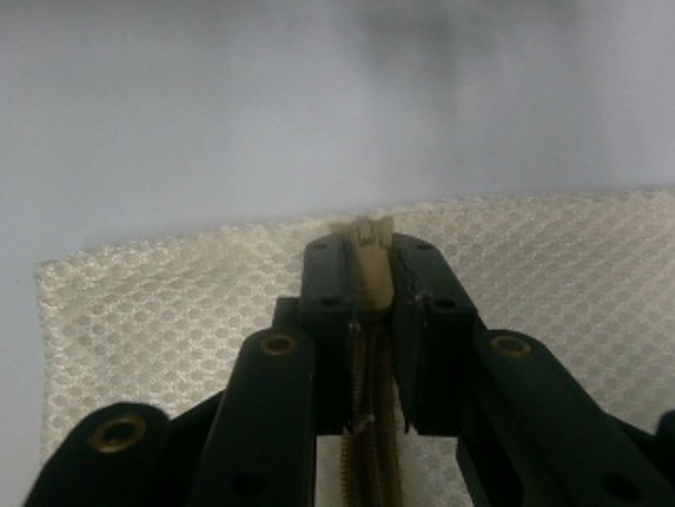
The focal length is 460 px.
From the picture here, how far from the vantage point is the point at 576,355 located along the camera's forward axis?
113 millimetres

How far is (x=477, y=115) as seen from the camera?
128 mm

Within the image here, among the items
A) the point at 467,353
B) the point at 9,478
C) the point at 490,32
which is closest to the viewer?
the point at 467,353

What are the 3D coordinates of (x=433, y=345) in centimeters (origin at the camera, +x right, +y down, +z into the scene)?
(1.5, 1.4, 7.0)

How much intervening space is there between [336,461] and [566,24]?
132 mm

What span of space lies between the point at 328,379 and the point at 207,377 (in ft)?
0.171

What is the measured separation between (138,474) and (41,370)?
0.286 feet

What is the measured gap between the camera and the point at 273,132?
127 mm

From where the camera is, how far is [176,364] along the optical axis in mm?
113

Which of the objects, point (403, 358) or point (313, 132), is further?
point (313, 132)

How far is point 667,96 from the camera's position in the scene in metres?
0.128

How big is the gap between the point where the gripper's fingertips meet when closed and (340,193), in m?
0.026

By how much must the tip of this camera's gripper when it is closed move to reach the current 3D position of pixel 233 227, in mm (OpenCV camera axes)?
(-33, -13, 8)

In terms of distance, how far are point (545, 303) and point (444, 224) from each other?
3.1 centimetres

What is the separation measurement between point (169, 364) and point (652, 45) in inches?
6.20

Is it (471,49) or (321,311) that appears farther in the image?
(471,49)

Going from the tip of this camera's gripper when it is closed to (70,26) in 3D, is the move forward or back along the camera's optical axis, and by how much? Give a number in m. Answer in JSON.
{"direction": "forward", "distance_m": 0.021}

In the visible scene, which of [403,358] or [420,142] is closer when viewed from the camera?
[403,358]

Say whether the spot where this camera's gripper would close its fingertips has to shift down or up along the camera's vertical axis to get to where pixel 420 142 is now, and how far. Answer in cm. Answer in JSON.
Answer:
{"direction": "up", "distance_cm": 3.7}

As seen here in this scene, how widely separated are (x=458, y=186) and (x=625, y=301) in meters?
0.050

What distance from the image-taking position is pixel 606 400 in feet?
0.365

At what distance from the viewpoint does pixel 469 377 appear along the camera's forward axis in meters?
0.070

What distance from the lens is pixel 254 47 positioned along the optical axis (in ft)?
0.433

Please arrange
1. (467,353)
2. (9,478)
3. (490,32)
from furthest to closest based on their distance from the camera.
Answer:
1. (490,32)
2. (9,478)
3. (467,353)

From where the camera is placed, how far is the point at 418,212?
4.81 inches

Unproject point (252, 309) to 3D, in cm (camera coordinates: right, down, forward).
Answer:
(-2.2, 1.4, 11.6)

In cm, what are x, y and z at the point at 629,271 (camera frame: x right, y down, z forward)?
(7.3, 0.4, 11.6)
